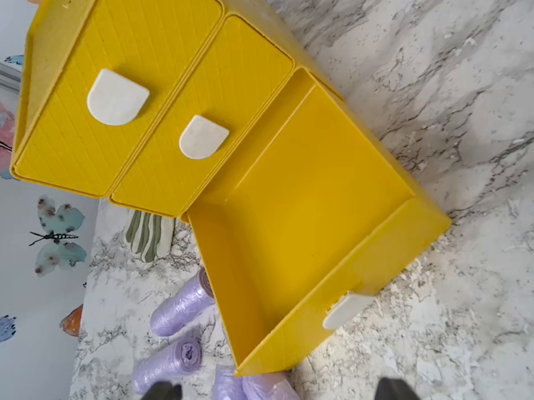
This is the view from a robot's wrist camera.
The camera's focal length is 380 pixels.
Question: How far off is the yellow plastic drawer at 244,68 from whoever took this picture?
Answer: ~28.8 cm.

